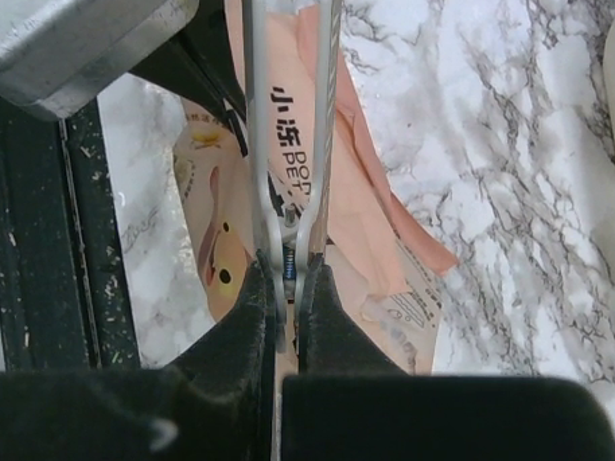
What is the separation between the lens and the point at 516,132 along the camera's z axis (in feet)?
1.28

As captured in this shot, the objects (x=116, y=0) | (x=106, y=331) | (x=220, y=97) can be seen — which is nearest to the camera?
(x=116, y=0)

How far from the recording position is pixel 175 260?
0.39 m

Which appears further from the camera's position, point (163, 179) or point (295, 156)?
point (163, 179)

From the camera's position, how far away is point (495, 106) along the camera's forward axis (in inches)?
15.45

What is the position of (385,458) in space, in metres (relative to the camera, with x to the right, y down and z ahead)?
(0.005, 0.013, 0.031)

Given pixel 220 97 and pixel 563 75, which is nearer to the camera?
pixel 220 97

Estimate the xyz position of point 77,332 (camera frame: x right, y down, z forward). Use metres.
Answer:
(-0.168, 0.075, 0.392)

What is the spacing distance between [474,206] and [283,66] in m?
0.19

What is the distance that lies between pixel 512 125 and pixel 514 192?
51 millimetres

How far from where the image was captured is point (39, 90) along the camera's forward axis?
0.10 meters

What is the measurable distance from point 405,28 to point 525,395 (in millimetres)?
409

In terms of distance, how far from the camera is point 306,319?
103 mm

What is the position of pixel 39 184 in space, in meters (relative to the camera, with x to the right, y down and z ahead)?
(-0.205, -0.035, 0.405)

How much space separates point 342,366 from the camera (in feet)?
0.26

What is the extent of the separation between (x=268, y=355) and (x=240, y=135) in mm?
176

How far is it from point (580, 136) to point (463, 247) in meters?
0.12

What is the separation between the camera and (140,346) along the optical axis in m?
0.39

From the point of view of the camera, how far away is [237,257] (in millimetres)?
256

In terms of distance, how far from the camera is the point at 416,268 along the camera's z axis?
0.30 meters

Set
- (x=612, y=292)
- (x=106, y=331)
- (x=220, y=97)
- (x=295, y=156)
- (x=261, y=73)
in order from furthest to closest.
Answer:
(x=106, y=331) → (x=612, y=292) → (x=295, y=156) → (x=220, y=97) → (x=261, y=73)

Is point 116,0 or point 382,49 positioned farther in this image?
point 382,49

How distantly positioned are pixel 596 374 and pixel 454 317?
0.11m
